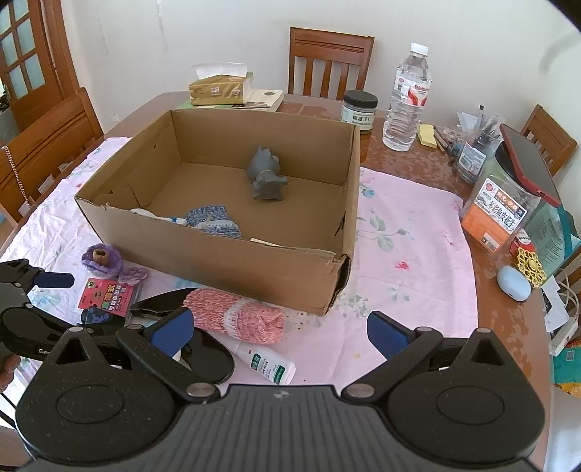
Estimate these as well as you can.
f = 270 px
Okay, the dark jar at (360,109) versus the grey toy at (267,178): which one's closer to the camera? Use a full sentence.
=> Of the two, the dark jar at (360,109) and the grey toy at (267,178), the one nearest the camera is the grey toy.
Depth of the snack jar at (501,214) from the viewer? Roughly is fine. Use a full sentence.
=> The picture puts the snack jar at (501,214) at a depth of 269 mm.
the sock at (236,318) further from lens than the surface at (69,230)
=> no
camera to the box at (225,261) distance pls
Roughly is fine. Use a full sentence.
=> From the viewpoint of this photo, the box at (225,261) is 224 mm away.
